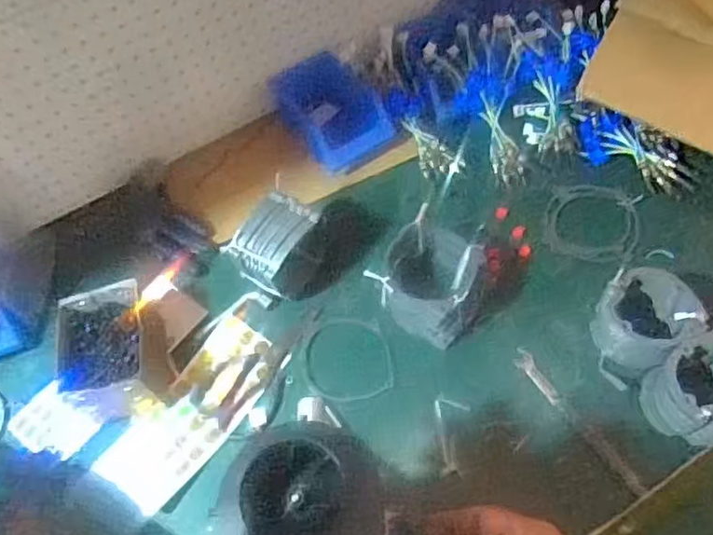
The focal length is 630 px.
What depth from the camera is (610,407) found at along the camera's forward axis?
0.731 m

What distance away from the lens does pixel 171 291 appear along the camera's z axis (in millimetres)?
869

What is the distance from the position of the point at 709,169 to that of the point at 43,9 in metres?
0.893

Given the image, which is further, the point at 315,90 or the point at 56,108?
the point at 315,90

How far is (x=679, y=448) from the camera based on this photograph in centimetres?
71.1

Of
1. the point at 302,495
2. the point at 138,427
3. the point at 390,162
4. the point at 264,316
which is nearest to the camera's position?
the point at 302,495

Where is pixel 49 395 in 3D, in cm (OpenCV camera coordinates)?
(-39.5, 16.5, 81.2)

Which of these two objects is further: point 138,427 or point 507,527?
point 138,427

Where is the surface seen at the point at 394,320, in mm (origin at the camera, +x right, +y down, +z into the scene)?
(49, 68, 818)

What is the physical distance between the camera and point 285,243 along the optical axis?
30.75 inches

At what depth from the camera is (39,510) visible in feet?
0.673

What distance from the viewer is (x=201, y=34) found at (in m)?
0.869

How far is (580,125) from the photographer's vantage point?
910 millimetres

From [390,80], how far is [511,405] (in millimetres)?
508

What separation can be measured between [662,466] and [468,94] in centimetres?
55.9

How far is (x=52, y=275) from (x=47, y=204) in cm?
12.1

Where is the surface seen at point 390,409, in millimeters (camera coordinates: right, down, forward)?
(40, 171, 762)

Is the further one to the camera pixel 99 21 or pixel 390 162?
pixel 390 162

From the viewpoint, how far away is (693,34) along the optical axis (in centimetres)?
96.3

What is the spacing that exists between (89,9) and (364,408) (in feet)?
1.929

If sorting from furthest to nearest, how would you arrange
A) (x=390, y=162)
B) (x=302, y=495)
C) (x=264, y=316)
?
1. (x=390, y=162)
2. (x=264, y=316)
3. (x=302, y=495)

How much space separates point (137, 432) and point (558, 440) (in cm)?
49.1

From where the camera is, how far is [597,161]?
90.0 centimetres
